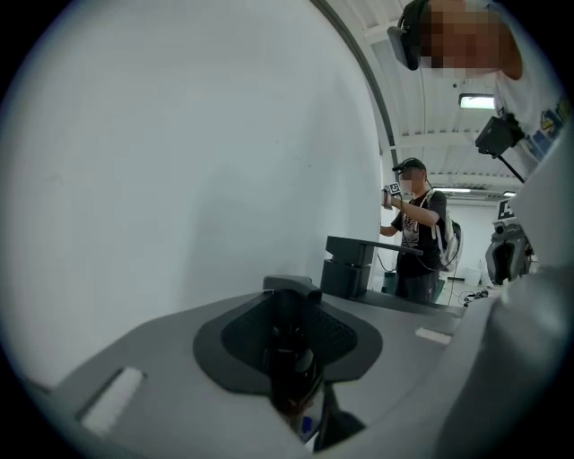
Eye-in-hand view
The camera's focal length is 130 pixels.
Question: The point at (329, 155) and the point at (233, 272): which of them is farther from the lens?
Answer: the point at (329, 155)

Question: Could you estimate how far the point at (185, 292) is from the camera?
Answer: 8.2 centimetres

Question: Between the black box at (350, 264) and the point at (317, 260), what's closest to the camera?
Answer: the black box at (350, 264)

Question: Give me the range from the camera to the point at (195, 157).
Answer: 8.2 centimetres

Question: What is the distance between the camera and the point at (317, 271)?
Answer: 20.7 centimetres

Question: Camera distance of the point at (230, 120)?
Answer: 9.6 centimetres

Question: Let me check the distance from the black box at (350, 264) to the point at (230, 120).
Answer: 17.5 centimetres

